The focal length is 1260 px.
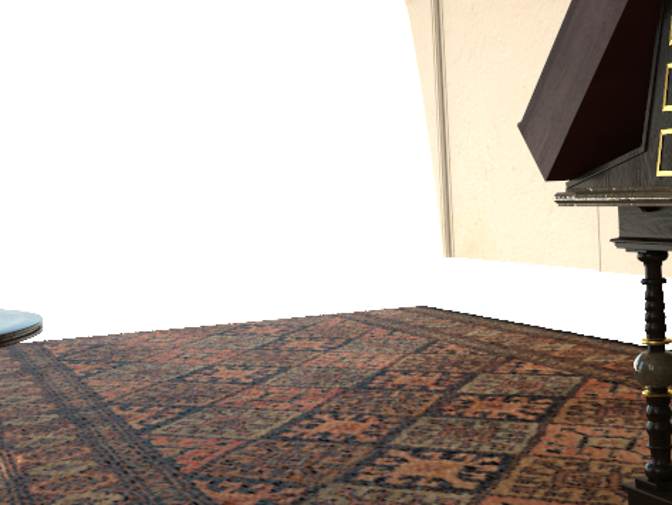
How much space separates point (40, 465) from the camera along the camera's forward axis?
19.6ft

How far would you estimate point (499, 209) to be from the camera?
1835 centimetres

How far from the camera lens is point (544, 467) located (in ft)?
17.2

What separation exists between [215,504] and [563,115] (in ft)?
6.93

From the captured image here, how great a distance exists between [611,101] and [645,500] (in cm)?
130

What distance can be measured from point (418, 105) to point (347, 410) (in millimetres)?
14292

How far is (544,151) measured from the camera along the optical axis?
4.12 m

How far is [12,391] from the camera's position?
8.33 meters

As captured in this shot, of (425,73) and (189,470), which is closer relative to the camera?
(189,470)

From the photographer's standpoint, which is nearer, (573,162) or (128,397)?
(573,162)

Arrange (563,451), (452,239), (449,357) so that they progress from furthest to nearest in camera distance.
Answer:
(452,239)
(449,357)
(563,451)

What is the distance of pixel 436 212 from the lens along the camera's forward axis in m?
20.3

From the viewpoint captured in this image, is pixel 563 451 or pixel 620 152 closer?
pixel 620 152

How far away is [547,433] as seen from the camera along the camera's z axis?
5932 mm

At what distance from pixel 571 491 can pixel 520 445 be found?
2.87 feet

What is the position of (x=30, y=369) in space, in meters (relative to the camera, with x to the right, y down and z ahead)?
(-2.20, 0.84, 9.39)

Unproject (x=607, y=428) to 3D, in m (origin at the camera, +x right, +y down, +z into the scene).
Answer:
(1.29, 0.84, 5.92)

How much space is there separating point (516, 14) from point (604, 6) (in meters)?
14.1

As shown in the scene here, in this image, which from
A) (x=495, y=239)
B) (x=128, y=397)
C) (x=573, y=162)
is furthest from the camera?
(x=495, y=239)

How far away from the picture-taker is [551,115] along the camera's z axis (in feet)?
13.3

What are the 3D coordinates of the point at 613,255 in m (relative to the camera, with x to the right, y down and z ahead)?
(3.41, 0.04, 15.27)

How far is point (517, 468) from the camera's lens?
5.25 metres

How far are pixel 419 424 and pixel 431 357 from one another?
7.76 feet
